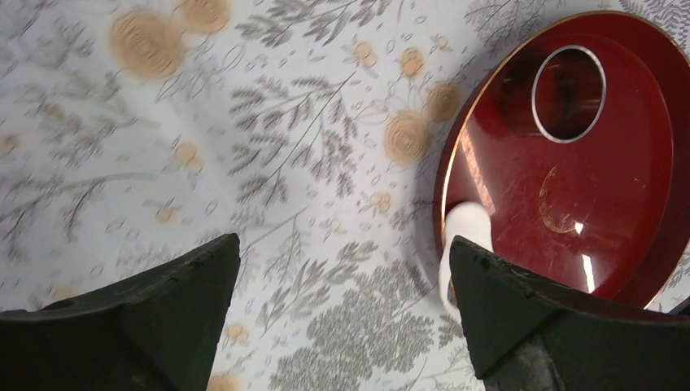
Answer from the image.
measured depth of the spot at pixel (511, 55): 25.0 cm
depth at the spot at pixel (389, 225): 27.7 cm
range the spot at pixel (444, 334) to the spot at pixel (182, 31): 31.0 cm
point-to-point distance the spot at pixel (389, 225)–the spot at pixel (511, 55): 15.2 cm
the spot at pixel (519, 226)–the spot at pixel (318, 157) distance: 19.3 cm
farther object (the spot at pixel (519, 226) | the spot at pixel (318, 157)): The spot at pixel (519, 226)
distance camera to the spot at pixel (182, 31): 21.1 cm
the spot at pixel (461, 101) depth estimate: 27.6 cm
